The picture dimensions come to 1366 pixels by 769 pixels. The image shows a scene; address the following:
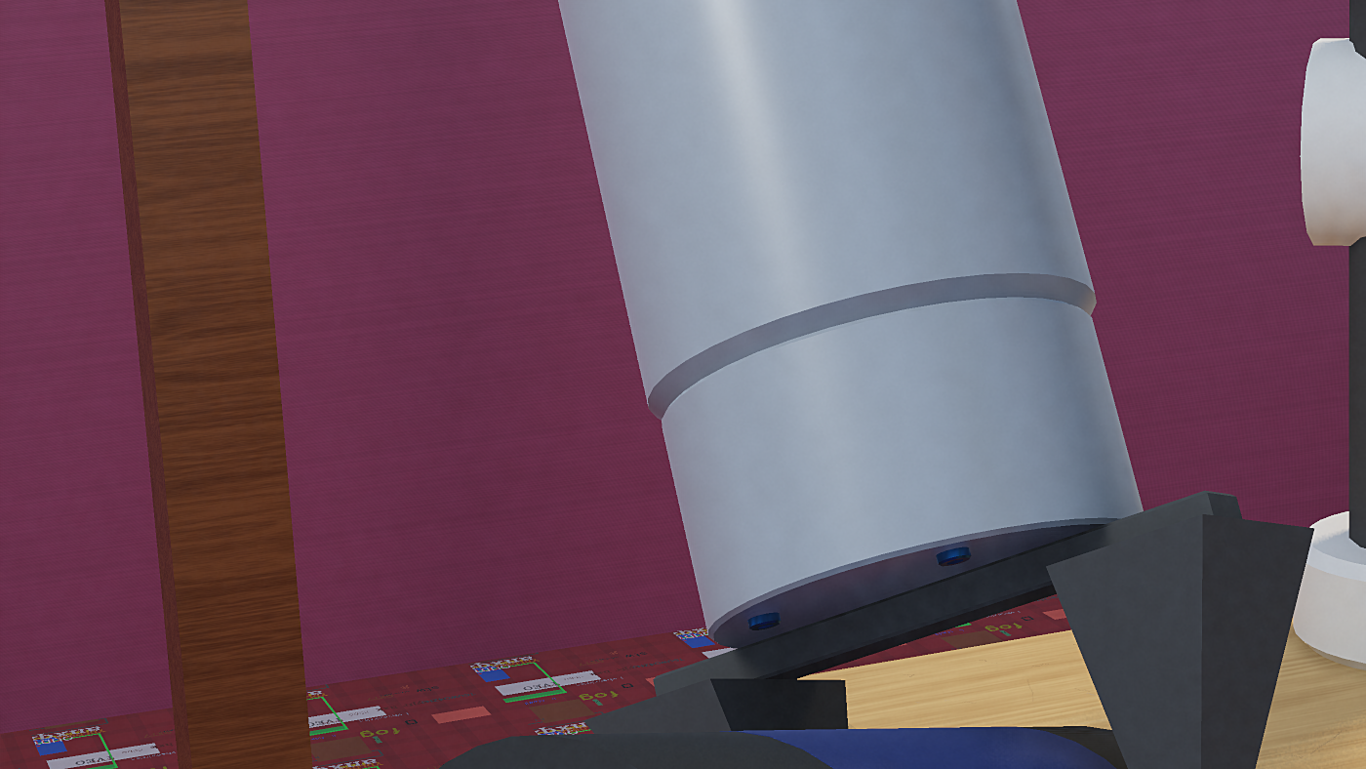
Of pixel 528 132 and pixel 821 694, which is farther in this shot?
pixel 528 132

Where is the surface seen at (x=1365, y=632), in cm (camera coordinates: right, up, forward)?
(21.6, -7.9, 89.2)

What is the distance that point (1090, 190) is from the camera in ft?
11.76

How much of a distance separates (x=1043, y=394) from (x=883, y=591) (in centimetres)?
4.0

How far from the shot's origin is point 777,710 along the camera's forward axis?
1.463ft

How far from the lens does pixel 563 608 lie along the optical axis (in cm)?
346.8

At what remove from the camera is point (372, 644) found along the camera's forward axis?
3.40 metres

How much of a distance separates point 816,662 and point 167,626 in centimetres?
209.1

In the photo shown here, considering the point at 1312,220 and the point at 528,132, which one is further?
the point at 528,132

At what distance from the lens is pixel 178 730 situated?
2488mm

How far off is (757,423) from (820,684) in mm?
63

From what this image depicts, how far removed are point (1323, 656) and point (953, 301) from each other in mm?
537

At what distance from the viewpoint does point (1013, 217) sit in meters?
0.42

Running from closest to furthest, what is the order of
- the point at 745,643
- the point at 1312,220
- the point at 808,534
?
the point at 808,534
the point at 745,643
the point at 1312,220

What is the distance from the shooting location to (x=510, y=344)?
3381 mm

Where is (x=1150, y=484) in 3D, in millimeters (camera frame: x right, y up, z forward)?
(613, -131, 3696)

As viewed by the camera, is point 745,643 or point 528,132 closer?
point 745,643

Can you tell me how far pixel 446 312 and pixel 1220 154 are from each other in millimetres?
1036

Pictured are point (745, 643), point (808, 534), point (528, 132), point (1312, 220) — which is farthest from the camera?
point (528, 132)

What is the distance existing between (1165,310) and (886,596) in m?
3.28

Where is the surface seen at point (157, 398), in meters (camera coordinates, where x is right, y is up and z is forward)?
(-0.440, -0.012, 2.365)

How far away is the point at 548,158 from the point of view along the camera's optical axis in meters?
3.35

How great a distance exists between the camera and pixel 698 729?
436 millimetres
